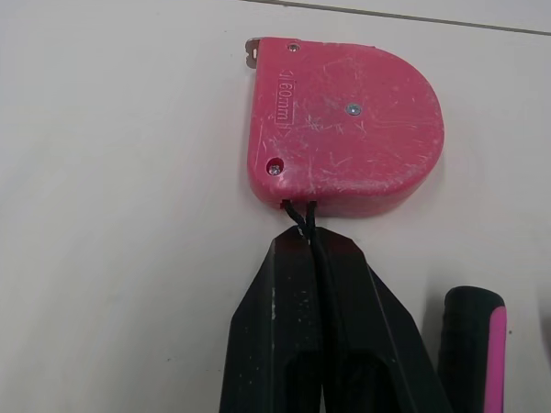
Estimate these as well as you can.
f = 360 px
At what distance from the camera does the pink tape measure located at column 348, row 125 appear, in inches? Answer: 4.0 in.
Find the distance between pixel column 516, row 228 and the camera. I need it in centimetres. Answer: 10.8 cm.
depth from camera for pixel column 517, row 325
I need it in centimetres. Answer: 9.4 cm.
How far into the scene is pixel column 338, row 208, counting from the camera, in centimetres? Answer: 10.2 cm.
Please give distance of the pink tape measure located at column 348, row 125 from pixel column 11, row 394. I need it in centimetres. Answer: 10.9 cm.
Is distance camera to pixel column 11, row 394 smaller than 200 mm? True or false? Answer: True.
